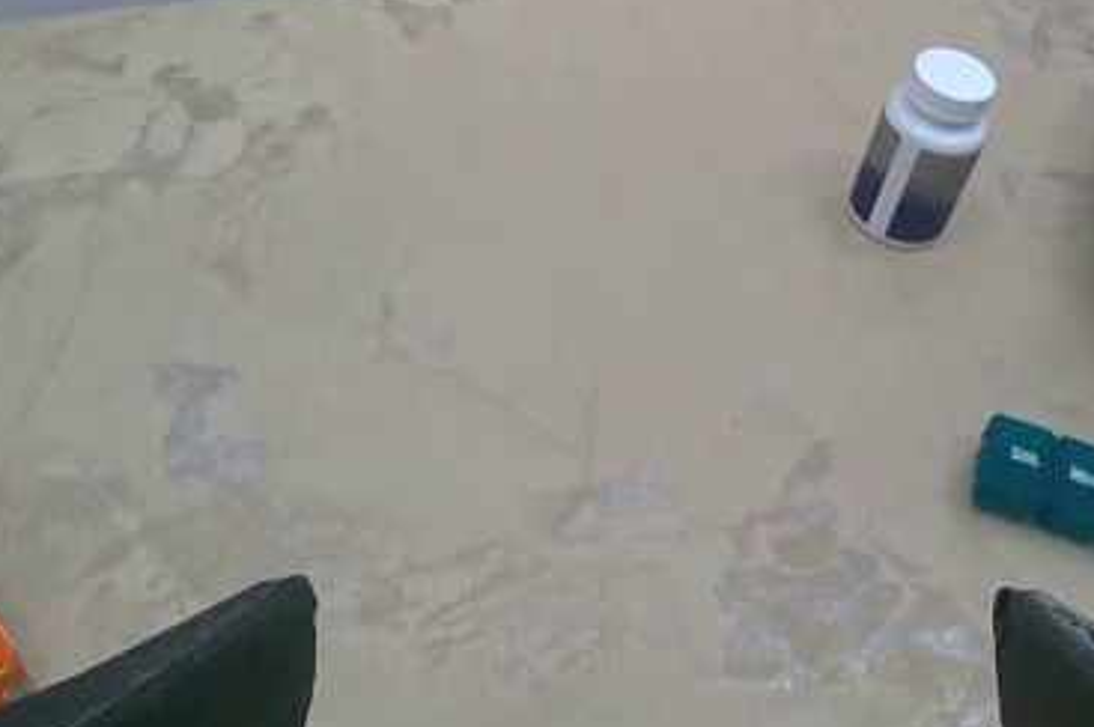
To grasp the lid seen at (949, 84), the gripper must open about 36 millimeters.
The lid seen at (949, 84) is at a depth of 517 millimeters.
